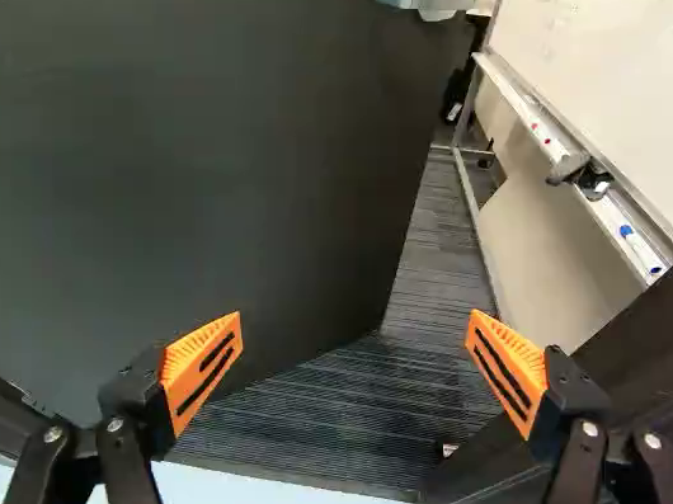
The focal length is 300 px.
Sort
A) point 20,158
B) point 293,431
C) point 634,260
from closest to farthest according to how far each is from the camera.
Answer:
point 20,158
point 634,260
point 293,431

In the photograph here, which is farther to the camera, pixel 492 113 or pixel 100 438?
pixel 492 113

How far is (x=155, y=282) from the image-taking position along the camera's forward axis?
23.50 inches

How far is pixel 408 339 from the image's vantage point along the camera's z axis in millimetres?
1135

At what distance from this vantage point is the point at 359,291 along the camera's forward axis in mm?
934

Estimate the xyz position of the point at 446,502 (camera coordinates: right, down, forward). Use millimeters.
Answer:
(213, 484, 571)

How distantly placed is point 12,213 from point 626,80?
120.0 centimetres

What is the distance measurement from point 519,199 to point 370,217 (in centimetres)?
96.7

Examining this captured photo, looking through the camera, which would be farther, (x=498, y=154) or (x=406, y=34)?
(x=498, y=154)

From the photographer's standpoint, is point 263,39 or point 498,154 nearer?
point 263,39

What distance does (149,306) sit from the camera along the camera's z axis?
62.6 centimetres

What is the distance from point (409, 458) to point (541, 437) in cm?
93.4

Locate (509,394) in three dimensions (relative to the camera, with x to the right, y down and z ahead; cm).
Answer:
(7.9, 6.5, 13.4)

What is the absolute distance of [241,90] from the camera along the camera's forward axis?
0.441m

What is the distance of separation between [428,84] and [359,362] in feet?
2.867

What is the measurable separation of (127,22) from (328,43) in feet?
0.823

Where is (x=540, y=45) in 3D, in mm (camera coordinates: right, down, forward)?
(741, -753, 1056)

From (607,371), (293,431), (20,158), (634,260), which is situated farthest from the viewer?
(293,431)

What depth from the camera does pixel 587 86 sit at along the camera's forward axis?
792 millimetres

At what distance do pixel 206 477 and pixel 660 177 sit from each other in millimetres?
1275

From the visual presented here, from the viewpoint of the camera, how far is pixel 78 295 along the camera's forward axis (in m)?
0.545

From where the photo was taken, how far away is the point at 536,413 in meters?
0.114

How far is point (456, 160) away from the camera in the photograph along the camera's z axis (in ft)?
6.385
